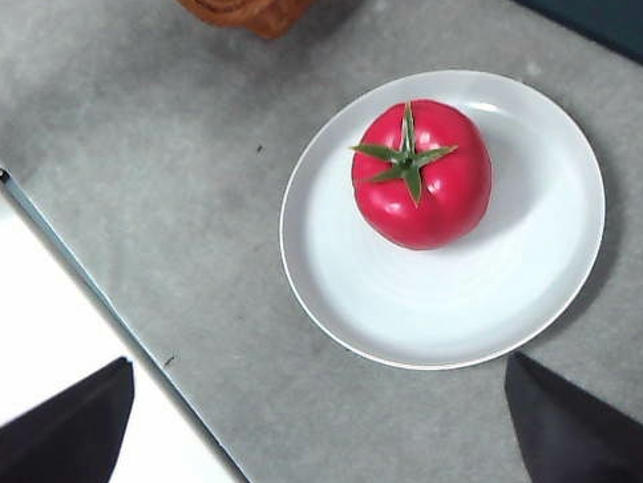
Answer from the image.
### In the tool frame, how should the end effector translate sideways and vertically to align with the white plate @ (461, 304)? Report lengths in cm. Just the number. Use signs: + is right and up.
7.9, -8.8

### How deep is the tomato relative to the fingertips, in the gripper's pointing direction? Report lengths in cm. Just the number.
19.0

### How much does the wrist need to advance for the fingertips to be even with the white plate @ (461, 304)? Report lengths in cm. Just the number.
19.3

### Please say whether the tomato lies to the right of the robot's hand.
yes

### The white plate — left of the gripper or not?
no

